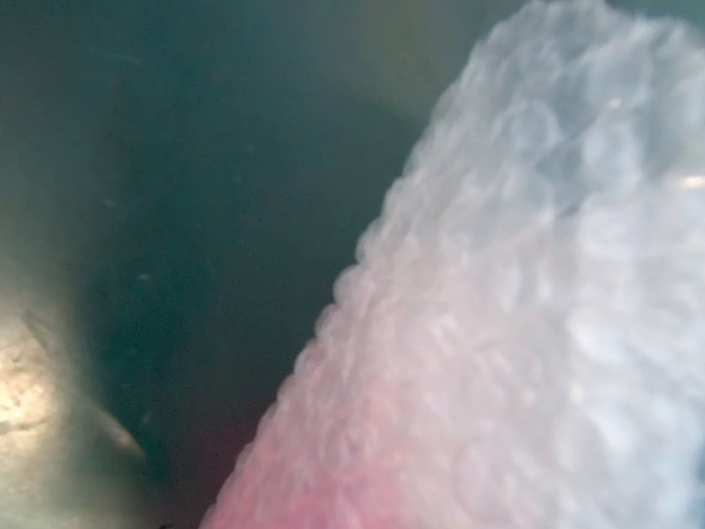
What's the depth of point (56, 216) in this frame? In inches, please. Around 2.6 in.
Of the two, point (57, 110) and point (205, 410), which one is farther back? My answer is point (205, 410).
What's the distance from my viewpoint to point (29, 13)? In inches, please. Point (29, 13) sits about 2.2 in away.
how far away is point (255, 20) from the camera in this shot
In inches, please. Somewhere near 2.9 in.
How far does point (105, 453) lie from the point of view of this shot? In inches, please. Its depth is about 3.2 in.
